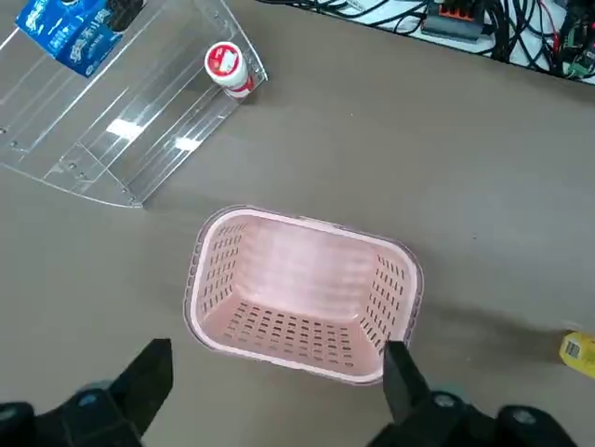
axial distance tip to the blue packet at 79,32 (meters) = 0.24
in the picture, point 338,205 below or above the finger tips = above
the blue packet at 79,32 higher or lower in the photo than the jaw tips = higher
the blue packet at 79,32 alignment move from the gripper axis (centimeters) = left by 22 / up by 22
